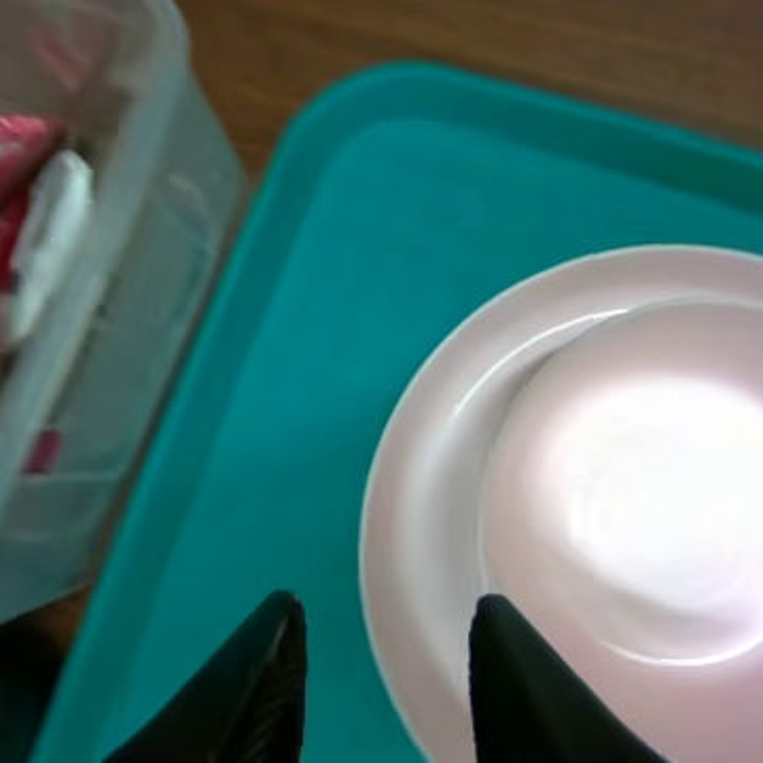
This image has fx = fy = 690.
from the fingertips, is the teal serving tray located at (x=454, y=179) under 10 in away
Yes.
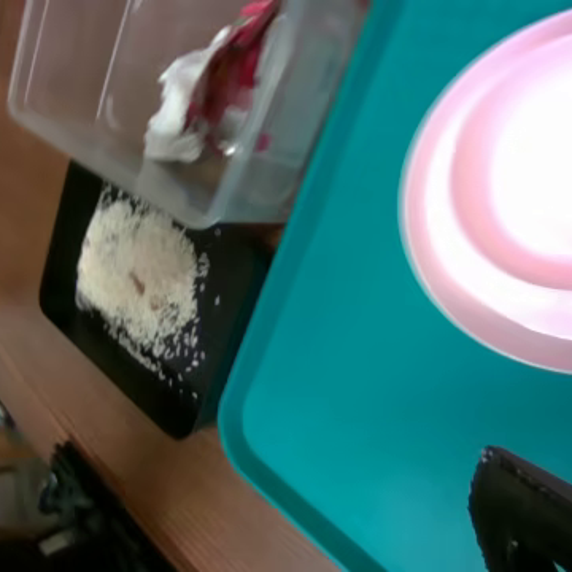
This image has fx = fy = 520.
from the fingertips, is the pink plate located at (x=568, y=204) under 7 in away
No.
